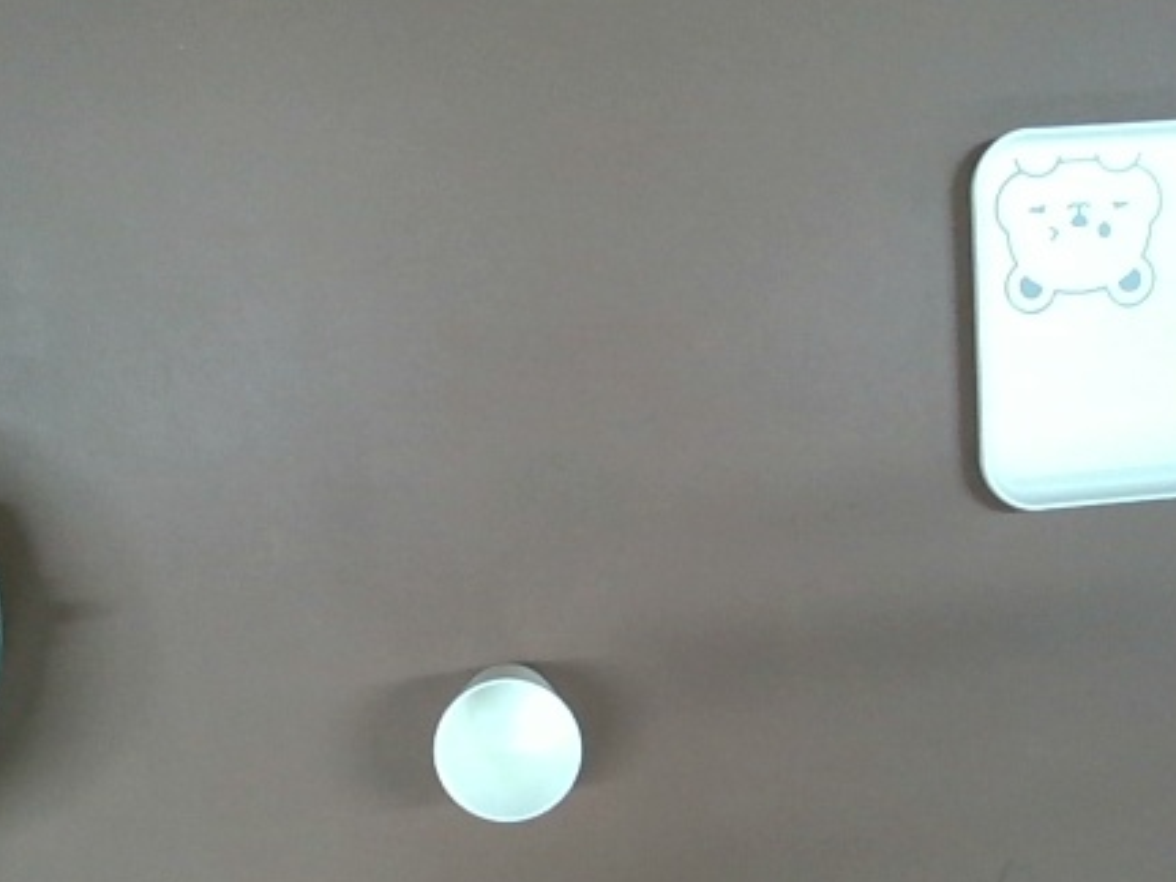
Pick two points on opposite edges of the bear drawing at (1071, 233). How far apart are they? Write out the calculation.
Actual size: about 8.8 cm
Edge pixels: (1007, 239), (1148, 228)
Size in pixels = sqrt((1148 - 1007)^2 + (239 - 228)^2) = 141 px
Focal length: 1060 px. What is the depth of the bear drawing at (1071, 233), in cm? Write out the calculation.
Depth = focal length * actual size / size in pixels = 1060 * 8.8 / 141 = 66.2 cm
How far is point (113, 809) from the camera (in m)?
0.625
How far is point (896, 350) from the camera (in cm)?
62.6
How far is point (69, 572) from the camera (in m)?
0.607
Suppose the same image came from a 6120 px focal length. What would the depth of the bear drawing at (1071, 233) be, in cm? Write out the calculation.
Depth = focal length * actual size / size in pixels = 6120 * 8.8 / 141 = 382.0 cm
